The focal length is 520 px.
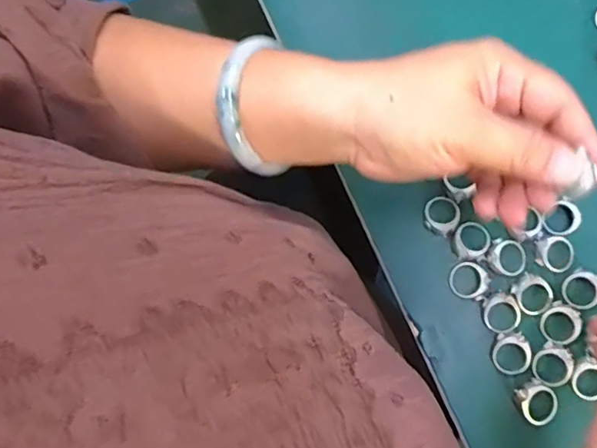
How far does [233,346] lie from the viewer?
0.188 metres

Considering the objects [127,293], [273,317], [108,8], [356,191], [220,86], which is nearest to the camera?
[127,293]

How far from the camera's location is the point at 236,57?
0.251m

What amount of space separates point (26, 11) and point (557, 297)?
301 millimetres

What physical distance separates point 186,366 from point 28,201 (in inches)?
2.82

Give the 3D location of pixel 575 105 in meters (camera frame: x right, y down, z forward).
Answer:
(0.119, -0.050, 0.203)

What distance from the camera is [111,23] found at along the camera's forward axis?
0.278m

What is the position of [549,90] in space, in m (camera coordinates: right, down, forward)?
(0.109, -0.057, 0.206)

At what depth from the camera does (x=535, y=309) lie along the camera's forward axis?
0.294 meters

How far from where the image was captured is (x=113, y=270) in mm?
181

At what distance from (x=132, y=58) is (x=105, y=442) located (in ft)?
0.577

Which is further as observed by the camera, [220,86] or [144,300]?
[220,86]

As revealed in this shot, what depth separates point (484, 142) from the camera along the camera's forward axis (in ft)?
0.664

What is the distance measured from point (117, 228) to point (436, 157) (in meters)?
0.122

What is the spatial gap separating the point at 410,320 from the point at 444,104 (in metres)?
0.149

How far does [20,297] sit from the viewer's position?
0.537 feet

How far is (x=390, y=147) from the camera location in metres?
0.217

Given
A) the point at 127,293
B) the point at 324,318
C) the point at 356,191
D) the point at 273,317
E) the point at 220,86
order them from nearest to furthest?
the point at 127,293
the point at 273,317
the point at 324,318
the point at 220,86
the point at 356,191

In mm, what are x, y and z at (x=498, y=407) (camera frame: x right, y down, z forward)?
(114, 103, 293)

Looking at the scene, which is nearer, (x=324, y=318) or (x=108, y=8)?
(x=324, y=318)

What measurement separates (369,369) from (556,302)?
0.128 m

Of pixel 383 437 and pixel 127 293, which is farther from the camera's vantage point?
pixel 383 437

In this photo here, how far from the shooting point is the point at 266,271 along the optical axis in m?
0.214
